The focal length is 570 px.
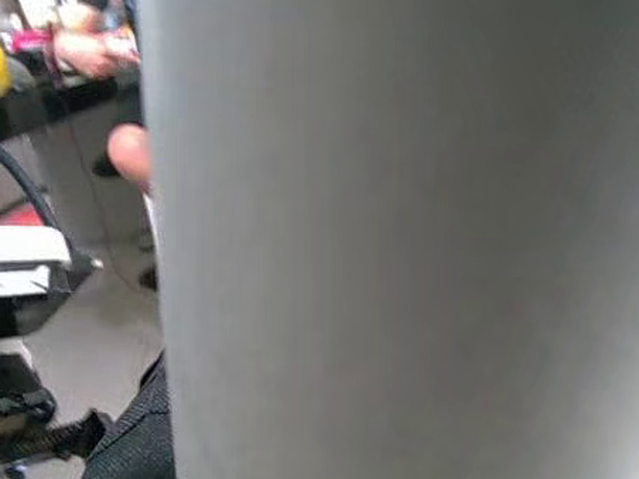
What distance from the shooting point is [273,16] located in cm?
4.1

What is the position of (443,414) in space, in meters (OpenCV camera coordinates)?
(0.010, 0.015, 0.048)

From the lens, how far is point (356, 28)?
0.039 m

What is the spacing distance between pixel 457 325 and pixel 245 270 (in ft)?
0.057

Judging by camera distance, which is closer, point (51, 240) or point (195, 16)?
point (195, 16)

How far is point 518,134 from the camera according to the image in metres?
0.040

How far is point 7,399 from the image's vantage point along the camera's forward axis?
0.199 metres

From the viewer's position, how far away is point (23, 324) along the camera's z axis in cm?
18.8

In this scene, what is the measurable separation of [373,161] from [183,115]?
0.053ft

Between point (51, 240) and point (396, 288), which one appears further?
point (51, 240)

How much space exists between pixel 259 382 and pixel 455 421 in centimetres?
1.7

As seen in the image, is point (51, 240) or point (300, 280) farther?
point (51, 240)

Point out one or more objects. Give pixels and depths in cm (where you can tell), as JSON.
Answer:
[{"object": "leg", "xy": [421, 277], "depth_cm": 4.4}, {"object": "person", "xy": [108, 51]}]

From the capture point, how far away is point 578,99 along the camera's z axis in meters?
0.040

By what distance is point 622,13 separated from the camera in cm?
3.8

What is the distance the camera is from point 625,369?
4.8 centimetres

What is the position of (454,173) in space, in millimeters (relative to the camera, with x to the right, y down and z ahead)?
(9, -5, 41)
